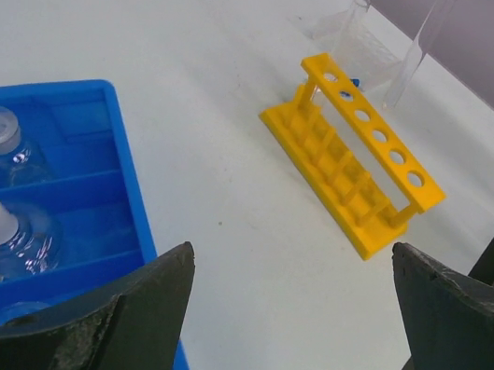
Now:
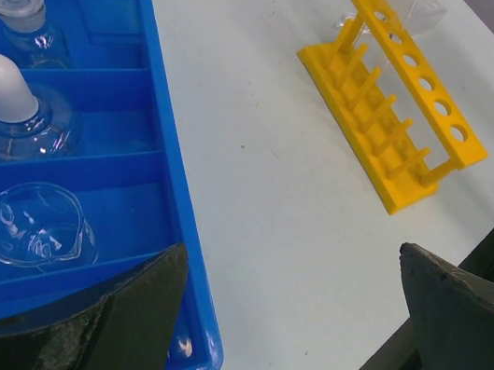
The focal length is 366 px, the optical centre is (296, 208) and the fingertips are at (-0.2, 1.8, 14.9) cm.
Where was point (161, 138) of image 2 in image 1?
[135, 239]
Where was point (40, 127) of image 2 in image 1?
[23, 242]
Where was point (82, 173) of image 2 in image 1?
[67, 279]
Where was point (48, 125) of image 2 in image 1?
[30, 238]
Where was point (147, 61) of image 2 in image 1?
[117, 161]
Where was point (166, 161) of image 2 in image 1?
[142, 260]
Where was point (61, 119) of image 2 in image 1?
[42, 225]
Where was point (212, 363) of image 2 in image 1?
out of view
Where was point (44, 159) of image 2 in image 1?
[28, 276]
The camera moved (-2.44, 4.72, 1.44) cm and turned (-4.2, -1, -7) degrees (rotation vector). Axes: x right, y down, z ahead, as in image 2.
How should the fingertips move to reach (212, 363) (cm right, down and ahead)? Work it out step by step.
In image 1: out of view, so can't triangulate
Depth ≈ 22.2 cm
Right of the camera = (x − centre x) × depth / focal length = (212 − 296) × 22.2 / 366 = -5.1 cm
Down from the camera = (y − centre y) × depth / focal length = (363 − 208) × 22.2 / 366 = 9.4 cm
From the fingertips = (right, down, depth) − fingertips = (-5.1, 9.4, 22.2) − (-0.2, 1.8, 14.9) = (-4.9, 7.6, 7.3) cm
Is that point where the fingertips would close? no
